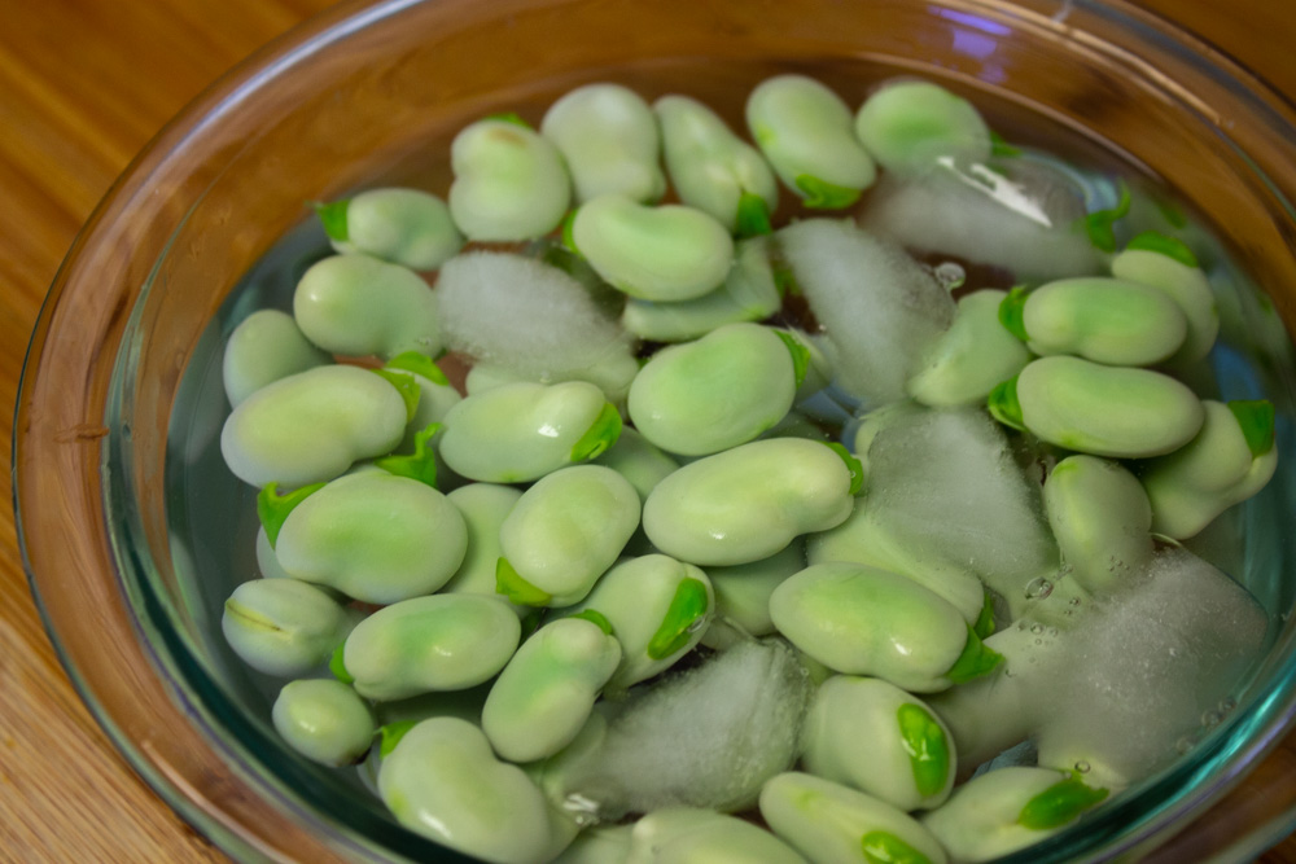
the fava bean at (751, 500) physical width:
1.2 cm
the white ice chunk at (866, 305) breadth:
1.5 cm
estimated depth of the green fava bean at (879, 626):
16.3 cm
